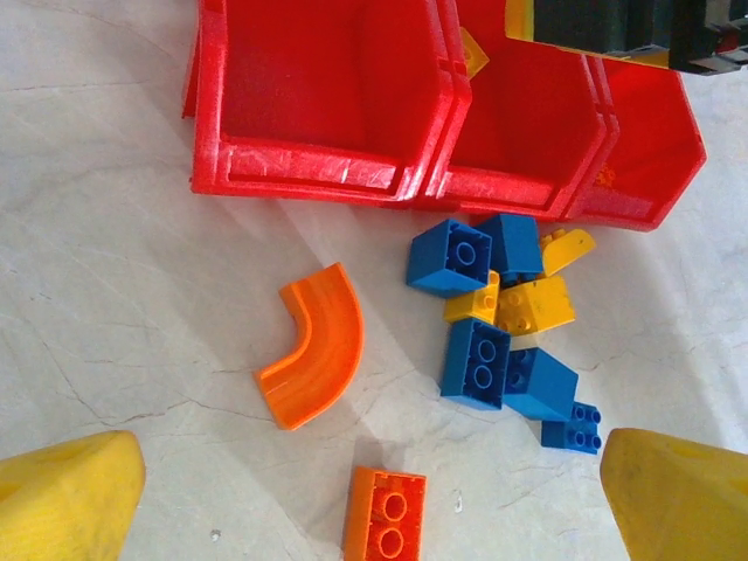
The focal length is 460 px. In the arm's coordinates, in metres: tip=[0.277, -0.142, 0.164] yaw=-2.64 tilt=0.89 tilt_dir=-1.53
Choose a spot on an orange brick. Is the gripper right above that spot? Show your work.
Orange brick: pixel (385, 544)
Going straight down, the gripper lands at: (218, 443)
Offset right in the picture ≈ 0.079 m
Offset up in the picture ≈ -0.047 m
Picture right, in the arm's axes = (cos(yaw), sin(yaw)) = (cos(-2.64), sin(-2.64)) = (-0.877, -0.481)
Picture up, in the arm's axes = (-sin(yaw), cos(yaw)) = (0.481, -0.877)
Move = offset right · picture right + offset up · picture up = 0.079 · (-0.877, -0.481) + (-0.047) · (0.481, -0.877) = (-0.092, 0.003) m
Target = tip + move = (0.277, -0.142) + (-0.092, 0.003) = (0.185, -0.139) m
Length of the move = √((-0.092)² + 0.003²) = 0.092 m
Lined up (within 0.02 m)? 0.092 ≥ 0.02, so no
